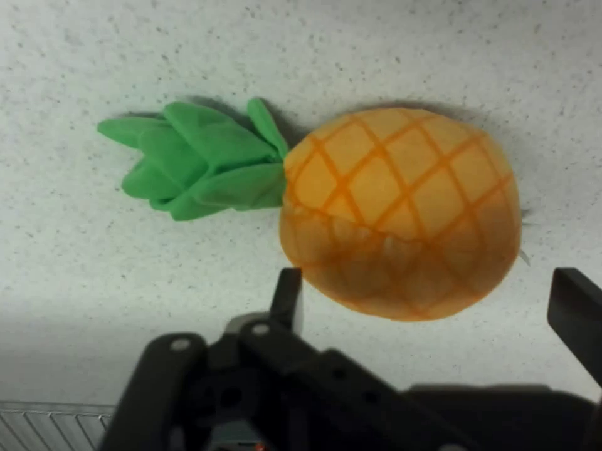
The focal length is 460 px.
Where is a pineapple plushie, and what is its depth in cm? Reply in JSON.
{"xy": [390, 188], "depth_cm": 16.7}
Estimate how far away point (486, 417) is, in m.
0.088
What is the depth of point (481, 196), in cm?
17.0
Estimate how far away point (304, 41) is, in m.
0.183
